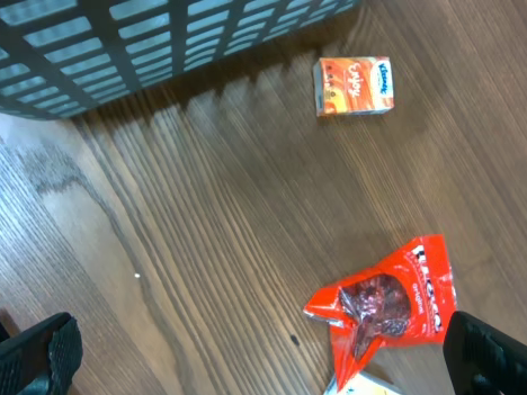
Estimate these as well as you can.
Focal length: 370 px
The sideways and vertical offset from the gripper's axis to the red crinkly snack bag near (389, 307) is 0.118 m right and 0.164 m down.
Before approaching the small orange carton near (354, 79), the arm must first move 0.089 m right and 0.025 m up.
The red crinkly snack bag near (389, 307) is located 0.279 m from the end effector's fingertips.
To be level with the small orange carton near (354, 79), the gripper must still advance 0.298 m.
